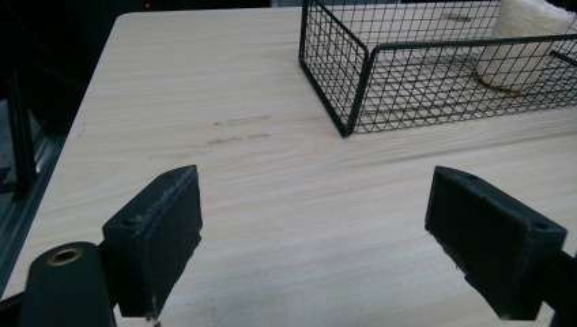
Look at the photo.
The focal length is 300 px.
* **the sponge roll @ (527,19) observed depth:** 0.29 meters
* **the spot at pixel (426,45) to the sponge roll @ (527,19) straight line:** 0.16 meters
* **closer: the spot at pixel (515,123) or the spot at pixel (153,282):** the spot at pixel (153,282)
